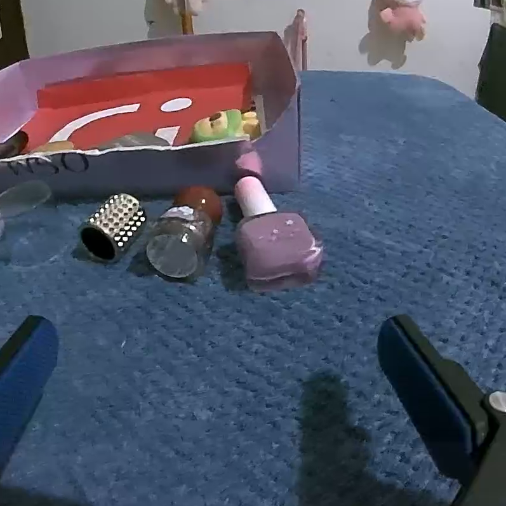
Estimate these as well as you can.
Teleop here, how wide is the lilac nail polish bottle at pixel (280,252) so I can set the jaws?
My estimate is 1.3in.
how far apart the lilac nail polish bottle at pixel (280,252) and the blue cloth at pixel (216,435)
Estimated: 3.2in.
